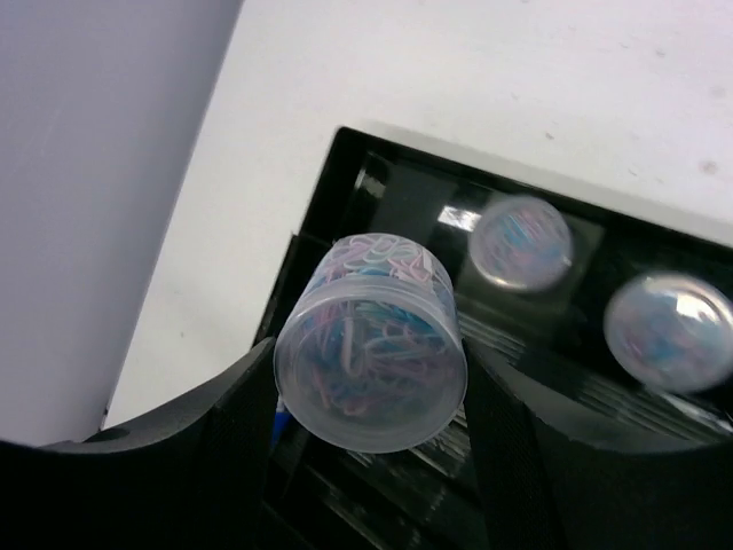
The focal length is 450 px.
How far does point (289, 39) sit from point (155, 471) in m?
0.473

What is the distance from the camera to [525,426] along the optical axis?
0.087m

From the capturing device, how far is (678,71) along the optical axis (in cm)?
28.1

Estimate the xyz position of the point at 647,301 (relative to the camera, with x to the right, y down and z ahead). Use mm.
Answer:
(144, 10, 236)

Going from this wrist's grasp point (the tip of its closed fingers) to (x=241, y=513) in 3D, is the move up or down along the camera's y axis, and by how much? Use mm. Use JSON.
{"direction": "down", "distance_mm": 33}

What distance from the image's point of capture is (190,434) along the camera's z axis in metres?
0.074

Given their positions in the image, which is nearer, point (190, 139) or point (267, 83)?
point (267, 83)

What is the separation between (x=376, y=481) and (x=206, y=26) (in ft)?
1.691

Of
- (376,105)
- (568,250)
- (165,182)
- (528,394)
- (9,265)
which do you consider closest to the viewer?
(528,394)

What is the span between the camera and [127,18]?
0.446m

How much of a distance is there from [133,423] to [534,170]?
0.305 m

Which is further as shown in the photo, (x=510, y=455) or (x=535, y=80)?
(x=535, y=80)

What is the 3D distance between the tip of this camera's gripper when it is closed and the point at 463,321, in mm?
196

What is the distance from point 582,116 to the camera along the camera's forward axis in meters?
0.307

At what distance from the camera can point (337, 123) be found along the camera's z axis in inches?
16.14

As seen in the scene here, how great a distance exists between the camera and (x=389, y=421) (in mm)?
141

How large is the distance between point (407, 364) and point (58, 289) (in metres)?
0.517

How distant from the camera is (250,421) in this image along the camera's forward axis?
0.106 m

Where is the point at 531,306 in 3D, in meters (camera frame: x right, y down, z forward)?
(0.108, 0.017, 0.312)

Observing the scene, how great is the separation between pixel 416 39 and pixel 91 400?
1.933 feet

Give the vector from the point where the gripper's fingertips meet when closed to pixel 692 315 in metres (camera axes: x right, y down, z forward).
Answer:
(0.162, -0.001, 0.076)

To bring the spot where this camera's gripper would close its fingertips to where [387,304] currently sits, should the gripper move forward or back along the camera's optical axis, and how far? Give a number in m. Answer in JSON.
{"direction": "back", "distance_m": 0.018}

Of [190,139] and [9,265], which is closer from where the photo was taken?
[9,265]

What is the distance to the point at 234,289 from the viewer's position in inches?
18.11

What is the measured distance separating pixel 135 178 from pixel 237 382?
503 millimetres

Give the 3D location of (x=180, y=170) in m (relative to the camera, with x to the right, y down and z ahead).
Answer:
(-0.242, -0.139, 0.556)

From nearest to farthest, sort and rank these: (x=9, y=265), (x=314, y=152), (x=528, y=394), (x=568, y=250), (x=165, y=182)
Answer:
(x=528, y=394) < (x=568, y=250) < (x=314, y=152) < (x=9, y=265) < (x=165, y=182)
